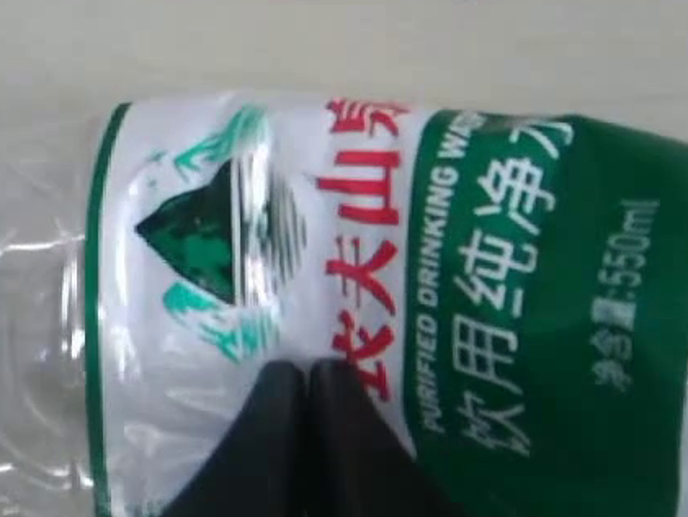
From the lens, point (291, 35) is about 134 millimeters away.
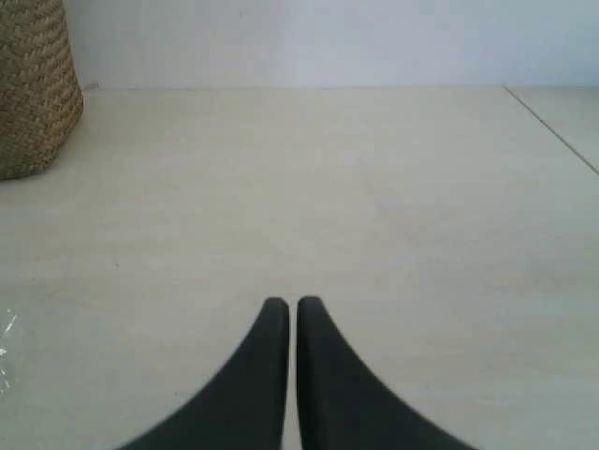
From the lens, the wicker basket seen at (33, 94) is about 437 millimeters away.
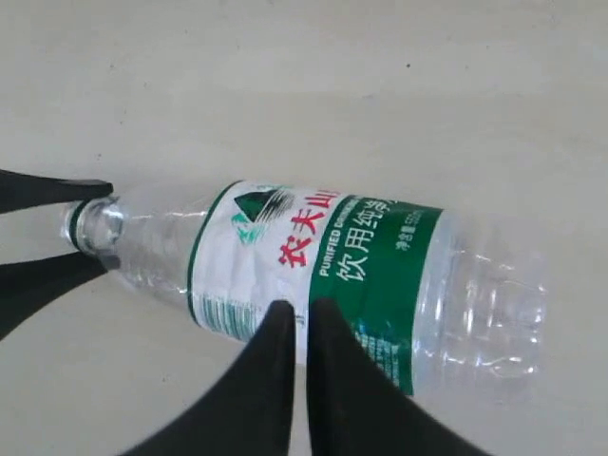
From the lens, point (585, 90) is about 192 millimeters away.
